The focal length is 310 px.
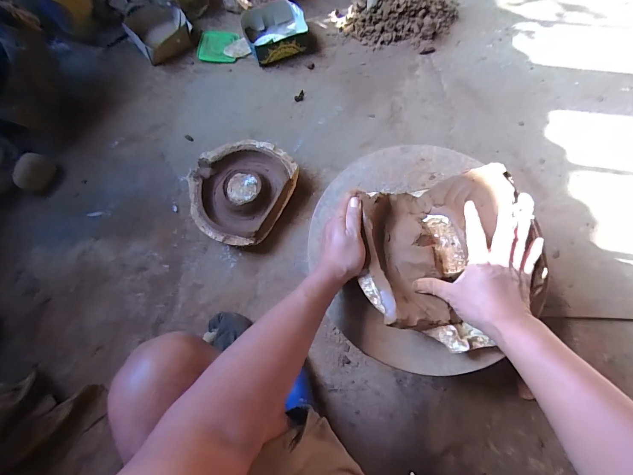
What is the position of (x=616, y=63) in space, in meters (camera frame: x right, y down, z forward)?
(1.008, -0.584, 1.027)

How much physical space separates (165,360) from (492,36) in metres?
1.324

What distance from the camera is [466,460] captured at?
647 mm

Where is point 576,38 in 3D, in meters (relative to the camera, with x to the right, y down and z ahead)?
(0.888, -0.681, 1.043)

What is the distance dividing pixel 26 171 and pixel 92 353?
1.931 ft

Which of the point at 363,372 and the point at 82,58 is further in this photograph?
the point at 82,58

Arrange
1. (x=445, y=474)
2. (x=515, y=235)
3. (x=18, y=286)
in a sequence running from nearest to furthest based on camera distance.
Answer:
(x=515, y=235) < (x=445, y=474) < (x=18, y=286)

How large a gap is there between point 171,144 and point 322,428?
2.835 feet

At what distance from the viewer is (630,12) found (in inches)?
41.39

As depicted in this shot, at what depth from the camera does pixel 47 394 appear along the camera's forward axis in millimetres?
682

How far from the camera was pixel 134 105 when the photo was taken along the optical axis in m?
0.943

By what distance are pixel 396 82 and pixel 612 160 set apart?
71.2cm

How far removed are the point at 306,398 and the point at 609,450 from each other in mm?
492

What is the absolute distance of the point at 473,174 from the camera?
0.504 meters

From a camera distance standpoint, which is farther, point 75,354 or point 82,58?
point 82,58

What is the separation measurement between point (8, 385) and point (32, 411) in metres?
0.083

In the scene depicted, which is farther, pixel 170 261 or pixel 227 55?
pixel 227 55

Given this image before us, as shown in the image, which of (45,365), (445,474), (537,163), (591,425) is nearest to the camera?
(591,425)

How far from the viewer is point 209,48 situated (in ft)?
3.453

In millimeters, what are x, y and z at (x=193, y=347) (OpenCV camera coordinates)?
(-135, 122, 337)

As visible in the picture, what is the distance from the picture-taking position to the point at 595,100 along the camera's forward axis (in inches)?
37.93

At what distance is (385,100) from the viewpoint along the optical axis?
3.174 ft

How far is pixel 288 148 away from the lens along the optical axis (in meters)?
0.934
